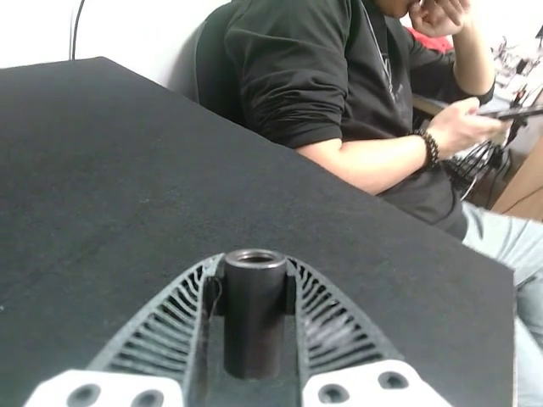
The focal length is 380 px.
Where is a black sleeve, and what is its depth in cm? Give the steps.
Position in the image: (252, 313)
Edges: (254, 248), (256, 378)
Size in the image = √((256 - 254)² + (378 - 248)²) = 130 px
Physical size ≈ 4.2 cm
Distance = focal length × physical size / size in the image = 380 × 4.2 / 130 = 12.3 cm
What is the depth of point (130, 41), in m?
0.640
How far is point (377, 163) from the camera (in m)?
0.514
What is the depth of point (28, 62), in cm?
51.5
